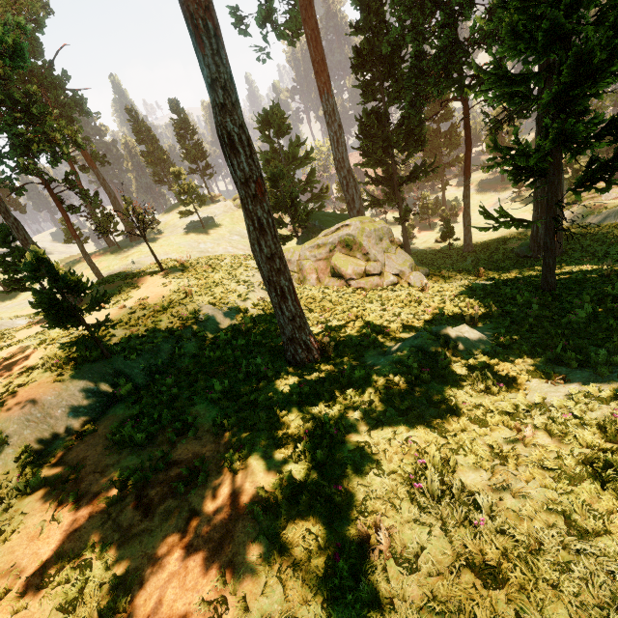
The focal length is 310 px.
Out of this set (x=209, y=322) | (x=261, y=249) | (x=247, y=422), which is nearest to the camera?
(x=247, y=422)

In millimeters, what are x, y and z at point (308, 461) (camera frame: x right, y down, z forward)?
(-8, 2569, 5219)

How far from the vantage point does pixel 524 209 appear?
47.6 m

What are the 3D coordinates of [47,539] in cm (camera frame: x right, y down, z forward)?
(-454, 400, 537)

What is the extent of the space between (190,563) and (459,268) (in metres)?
22.3

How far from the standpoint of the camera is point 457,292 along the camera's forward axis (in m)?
14.7

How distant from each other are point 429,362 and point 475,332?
2.46 meters

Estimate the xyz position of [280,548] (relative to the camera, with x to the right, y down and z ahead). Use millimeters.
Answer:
(-385, 3240, 4172)

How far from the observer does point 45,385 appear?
880cm

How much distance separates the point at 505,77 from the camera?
32.3ft

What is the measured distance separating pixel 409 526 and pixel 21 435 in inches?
365

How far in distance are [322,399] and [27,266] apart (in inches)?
327

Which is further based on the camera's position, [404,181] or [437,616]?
[404,181]

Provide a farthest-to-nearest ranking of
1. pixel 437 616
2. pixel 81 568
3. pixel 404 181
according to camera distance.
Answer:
pixel 404 181, pixel 81 568, pixel 437 616

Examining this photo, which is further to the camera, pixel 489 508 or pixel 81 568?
pixel 81 568

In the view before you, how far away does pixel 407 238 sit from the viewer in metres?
35.0

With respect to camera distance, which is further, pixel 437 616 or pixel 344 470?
pixel 344 470

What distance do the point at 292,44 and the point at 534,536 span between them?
39.3 metres

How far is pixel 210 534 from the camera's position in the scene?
4648mm

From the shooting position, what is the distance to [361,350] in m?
9.31

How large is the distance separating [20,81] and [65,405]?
4498 centimetres

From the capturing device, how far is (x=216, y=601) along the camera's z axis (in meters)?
3.72

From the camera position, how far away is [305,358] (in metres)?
8.77
